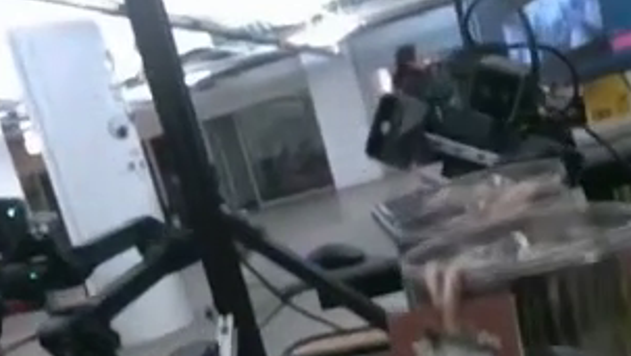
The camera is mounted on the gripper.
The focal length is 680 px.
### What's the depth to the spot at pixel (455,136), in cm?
Somewhere near 60.0 centimetres.

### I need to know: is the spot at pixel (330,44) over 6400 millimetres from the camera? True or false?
false

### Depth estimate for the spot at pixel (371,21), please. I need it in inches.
Approximately 188.2 inches.

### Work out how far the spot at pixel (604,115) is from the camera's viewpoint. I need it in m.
1.325 metres or so.

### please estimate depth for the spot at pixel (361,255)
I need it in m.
Depth: 1.100 metres.

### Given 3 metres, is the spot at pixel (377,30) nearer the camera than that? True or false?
false

